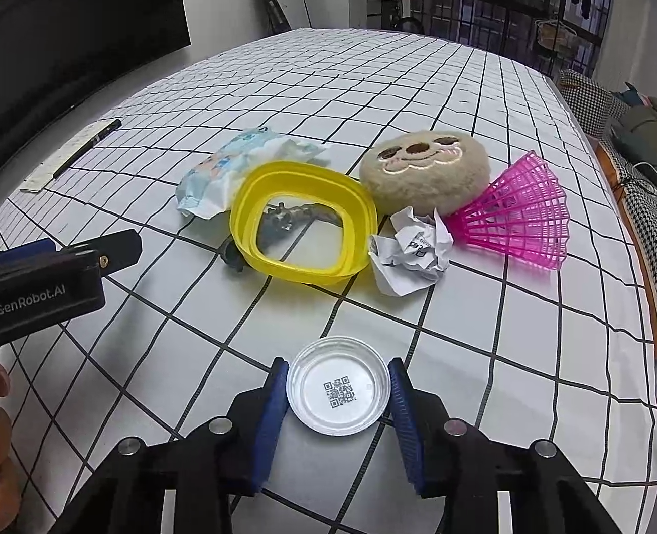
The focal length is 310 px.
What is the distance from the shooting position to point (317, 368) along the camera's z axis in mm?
120

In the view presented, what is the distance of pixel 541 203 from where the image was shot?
12.8 cm

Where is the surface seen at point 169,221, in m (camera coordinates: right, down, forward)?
(-0.111, -0.034, 0.195)

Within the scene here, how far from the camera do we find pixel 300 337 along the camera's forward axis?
13.7 centimetres

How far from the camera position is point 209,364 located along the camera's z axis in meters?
0.129

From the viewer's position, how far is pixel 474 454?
0.059m

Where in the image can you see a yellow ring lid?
(302, 223)

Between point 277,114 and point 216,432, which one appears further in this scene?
point 277,114

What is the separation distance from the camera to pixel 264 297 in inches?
5.96

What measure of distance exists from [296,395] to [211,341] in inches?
2.02

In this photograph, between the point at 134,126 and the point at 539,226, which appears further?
the point at 134,126

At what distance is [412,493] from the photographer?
0.298 feet

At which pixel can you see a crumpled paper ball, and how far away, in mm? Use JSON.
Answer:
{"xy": [411, 251], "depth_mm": 133}

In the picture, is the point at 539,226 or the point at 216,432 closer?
the point at 216,432

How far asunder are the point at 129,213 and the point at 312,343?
0.193 m

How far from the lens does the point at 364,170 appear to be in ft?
0.551

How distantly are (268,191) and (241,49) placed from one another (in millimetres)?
745

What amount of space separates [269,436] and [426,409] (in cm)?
4.8

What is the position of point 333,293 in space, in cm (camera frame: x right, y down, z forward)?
(0.2, 1.3, 15.0)

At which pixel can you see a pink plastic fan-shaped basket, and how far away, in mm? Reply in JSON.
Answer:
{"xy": [521, 211], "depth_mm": 136}

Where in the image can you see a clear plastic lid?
(339, 392)
